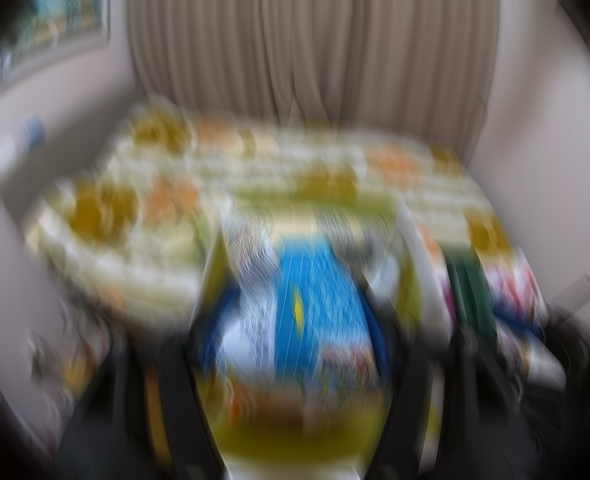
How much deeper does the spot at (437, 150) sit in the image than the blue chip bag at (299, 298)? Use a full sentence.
Behind the blue chip bag at (299, 298), at a greater camera distance, sits the spot at (437, 150), by 44 inches.
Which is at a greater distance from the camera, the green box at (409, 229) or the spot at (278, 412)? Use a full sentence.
Between the green box at (409, 229) and the spot at (278, 412), the more distant from the lens is the green box at (409, 229).
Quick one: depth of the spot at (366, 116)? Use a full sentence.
From where the picture was taken, the spot at (366, 116) is about 45 inches away.
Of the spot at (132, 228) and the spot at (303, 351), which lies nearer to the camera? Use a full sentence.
Depth-wise, of the spot at (132, 228) and the spot at (303, 351), the nearer is the spot at (303, 351).
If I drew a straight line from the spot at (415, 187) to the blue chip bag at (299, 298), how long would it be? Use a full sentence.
The distance of the spot at (415, 187) from the blue chip bag at (299, 298) is about 37 inches.
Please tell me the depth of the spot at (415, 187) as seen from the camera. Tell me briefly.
The depth of the spot at (415, 187) is 34 inches.
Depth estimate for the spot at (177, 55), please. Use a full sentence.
From the viewpoint of this photo, the spot at (177, 55) is 35 inches away.
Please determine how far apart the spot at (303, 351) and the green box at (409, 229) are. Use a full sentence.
Measured point to point, the spot at (303, 351) and the green box at (409, 229) are 11 inches apart.
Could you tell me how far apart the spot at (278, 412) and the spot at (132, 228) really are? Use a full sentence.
The straight-line distance between the spot at (278, 412) and the spot at (132, 228) is 29 inches.
